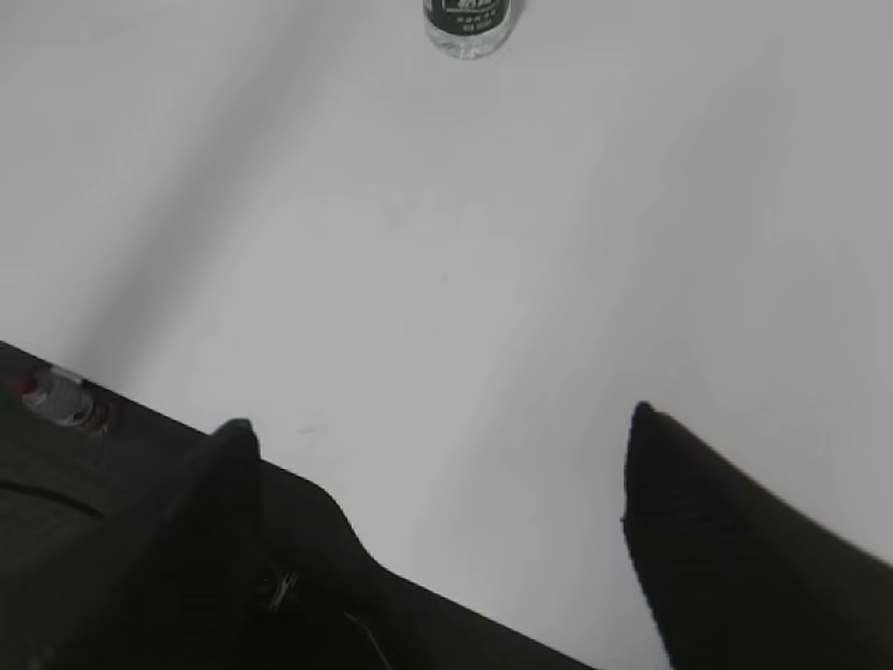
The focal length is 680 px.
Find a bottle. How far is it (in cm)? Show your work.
Location: (466, 28)
Edge pixels: (427, 30), (509, 30)
Size in the image = 509 − 427 = 82 px
Actual size ≈ 5.8 cm
Depth = focal length × actual size ÷ size in the image = 680 × 5.8 ÷ 82 = 48.1 cm
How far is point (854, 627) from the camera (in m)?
0.06
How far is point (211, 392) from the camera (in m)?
0.41
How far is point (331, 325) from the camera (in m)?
0.42
